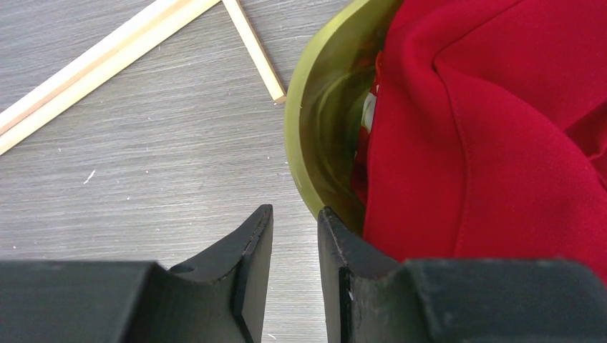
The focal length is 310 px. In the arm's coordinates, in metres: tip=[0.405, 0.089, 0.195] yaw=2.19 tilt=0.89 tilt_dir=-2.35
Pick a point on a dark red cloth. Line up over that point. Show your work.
Dark red cloth: at (487, 157)
Going straight down, the gripper lands at: (332, 191)
Offset right in the image ≈ 0.078 m
Offset up in the image ≈ 0.024 m
Image right, in the arm's axes = (cos(yaw), sin(yaw)) = (cos(2.19), sin(2.19)) = (-0.580, 0.814)
Image up, in the arm's axes = (-sin(yaw), cos(yaw)) = (-0.814, -0.580)
Move = offset right × image right + offset up × image up = 0.078 × (-0.580, 0.814) + 0.024 × (-0.814, -0.580) = (-0.065, 0.050) m
Target = tip + move = (0.405, 0.089) + (-0.065, 0.050) = (0.340, 0.139) m
Distance to move = √((-0.065)² + 0.050²) = 0.082 m
Lined up to begin with (within 0.02 m)? 0.082 ≥ 0.02, so no
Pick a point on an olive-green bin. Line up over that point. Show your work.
Olive-green bin: at (333, 73)
Going straight down, the gripper lands at: (332, 191)
Offset right in the image ≈ 0.015 m
Offset up in the image ≈ 0.079 m
Image right, in the arm's axes = (cos(yaw), sin(yaw)) = (cos(2.19), sin(2.19)) = (-0.580, 0.814)
Image up, in the arm's axes = (-sin(yaw), cos(yaw)) = (-0.814, -0.580)
Move = offset right × image right + offset up × image up = 0.015 × (-0.580, 0.814) + 0.079 × (-0.814, -0.580) = (-0.073, -0.034) m
Target = tip + move = (0.405, 0.089) + (-0.073, -0.034) = (0.332, 0.055) m
Distance to move = √((-0.073)² + (-0.034)²) = 0.081 m
Lined up to begin with (within 0.02 m)? 0.081 ≥ 0.02, so no
